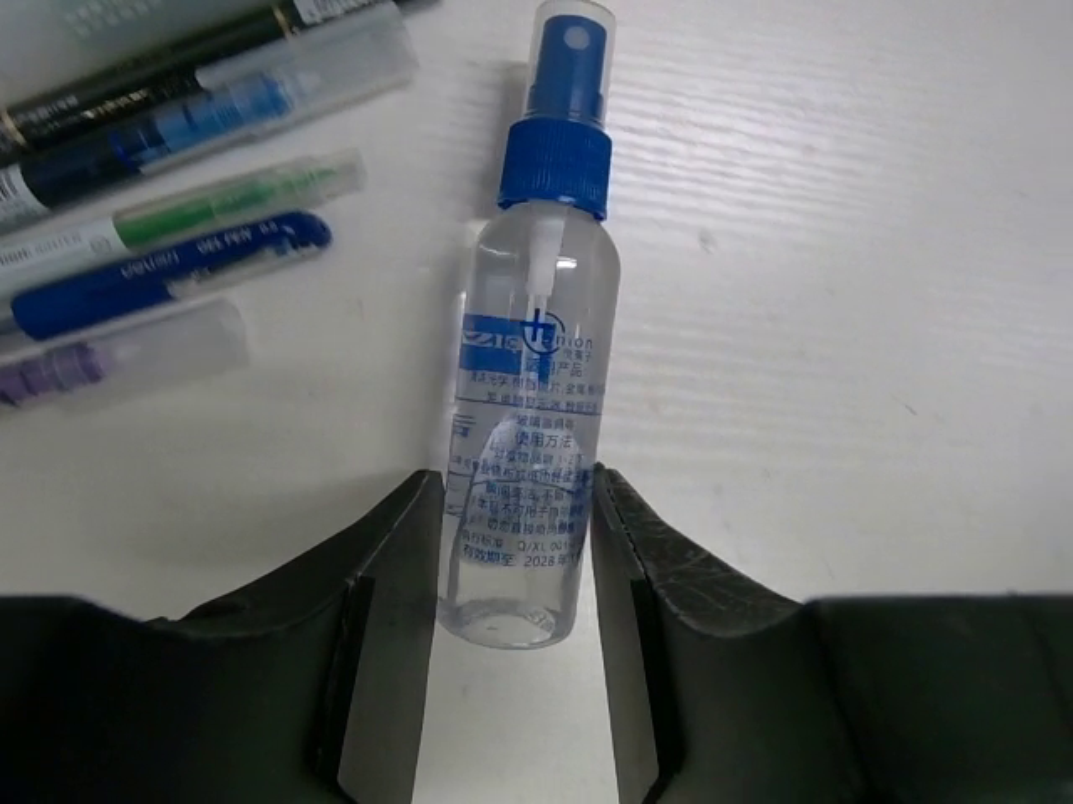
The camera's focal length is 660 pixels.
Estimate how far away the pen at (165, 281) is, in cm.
14.0
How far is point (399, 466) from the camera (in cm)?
16.3
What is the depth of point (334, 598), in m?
0.076
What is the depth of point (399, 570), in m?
0.099
